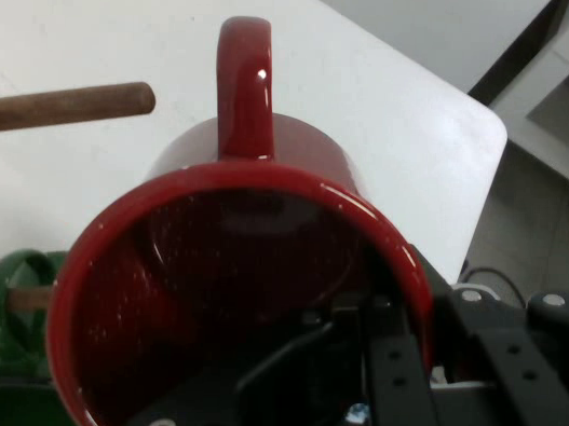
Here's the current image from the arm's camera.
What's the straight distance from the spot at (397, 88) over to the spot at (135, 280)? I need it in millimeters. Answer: 513 millimeters
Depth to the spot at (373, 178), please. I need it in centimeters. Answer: 59.6 centimeters
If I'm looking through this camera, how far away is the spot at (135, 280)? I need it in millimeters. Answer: 204 millimeters
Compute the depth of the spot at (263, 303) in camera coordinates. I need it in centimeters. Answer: 23.0 centimeters
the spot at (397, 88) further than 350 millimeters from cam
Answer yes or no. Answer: yes
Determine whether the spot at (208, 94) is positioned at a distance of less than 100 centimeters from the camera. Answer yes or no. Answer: yes
